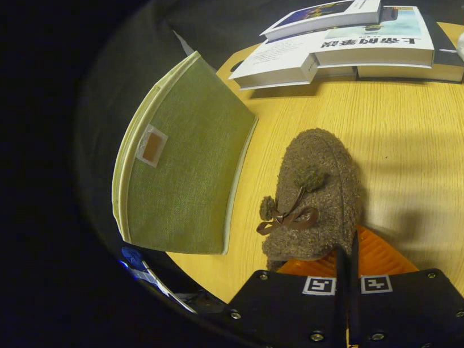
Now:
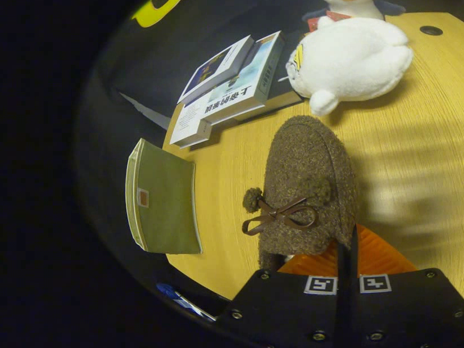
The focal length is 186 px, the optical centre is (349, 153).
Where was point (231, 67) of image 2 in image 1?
[375, 12]
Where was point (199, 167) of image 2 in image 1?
[264, 124]
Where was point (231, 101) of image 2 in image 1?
[385, 44]
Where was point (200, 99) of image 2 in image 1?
[304, 36]
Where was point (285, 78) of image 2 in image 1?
[451, 51]
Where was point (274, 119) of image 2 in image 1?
[420, 89]
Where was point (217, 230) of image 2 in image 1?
hidden
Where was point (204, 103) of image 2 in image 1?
[315, 39]
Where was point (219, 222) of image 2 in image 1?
hidden
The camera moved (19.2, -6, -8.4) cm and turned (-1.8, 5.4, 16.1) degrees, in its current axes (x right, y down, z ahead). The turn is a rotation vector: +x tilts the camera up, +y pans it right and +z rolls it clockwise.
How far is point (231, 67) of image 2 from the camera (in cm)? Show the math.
In image 1: (375, 12)
Lens distortion: too large to triangulate
Estimated depth ≈ 28.6 cm
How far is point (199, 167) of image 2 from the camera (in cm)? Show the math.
In image 1: (264, 124)
Lens distortion: too large to triangulate
Estimated depth ≈ 35.3 cm
